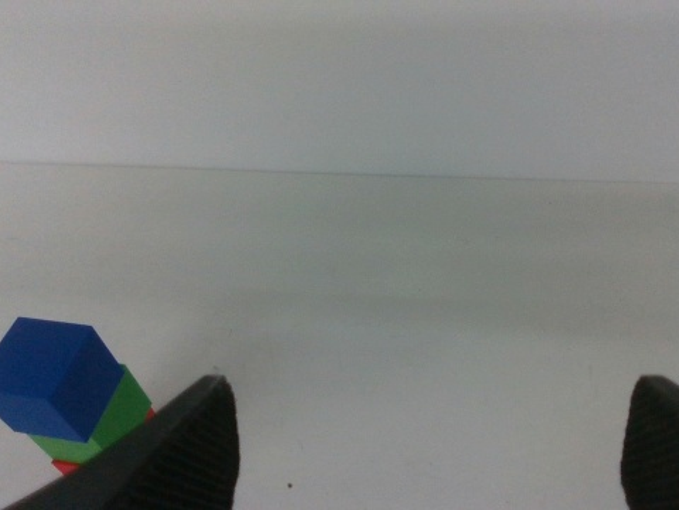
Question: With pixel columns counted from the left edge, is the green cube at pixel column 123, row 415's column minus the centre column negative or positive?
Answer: negative

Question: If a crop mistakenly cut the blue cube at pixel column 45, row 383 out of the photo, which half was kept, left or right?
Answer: right

